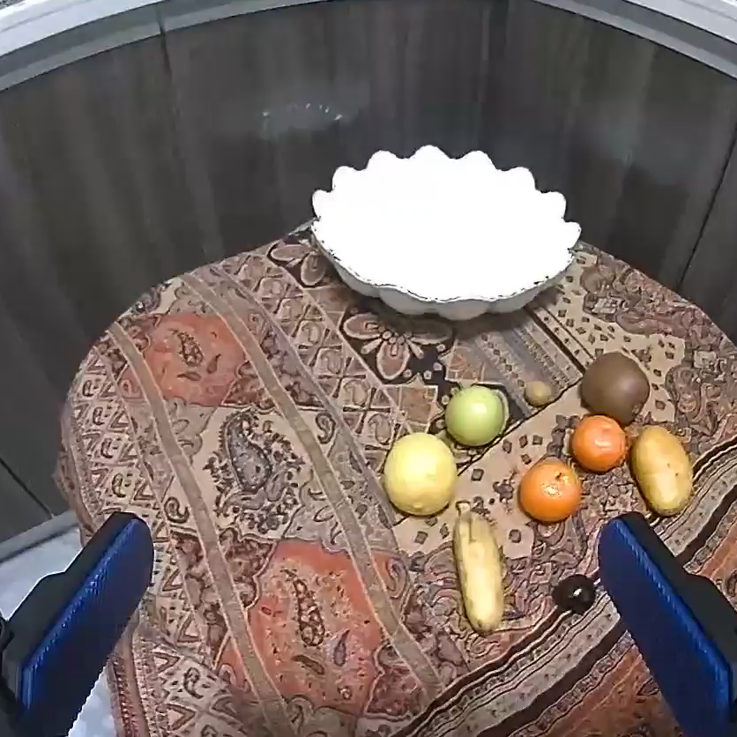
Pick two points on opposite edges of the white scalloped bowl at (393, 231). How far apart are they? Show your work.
Real span ≈ 27.4 cm
Edges: (316, 219), (573, 246)
Apparent span = √((573 − 316)² + (246 − 219)²) = 258 px
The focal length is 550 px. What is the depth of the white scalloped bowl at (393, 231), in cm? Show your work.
Depth = focal length × real span ÷ apparent span = 550 × 27.4 ÷ 258 = 58.4 cm
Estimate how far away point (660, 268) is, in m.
0.600
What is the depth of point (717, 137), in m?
0.452
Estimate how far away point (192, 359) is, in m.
0.501
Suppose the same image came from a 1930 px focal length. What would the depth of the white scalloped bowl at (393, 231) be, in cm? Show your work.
Depth = focal length × real span ÷ apparent span = 1930 × 27.4 ÷ 258 = 205.0 cm
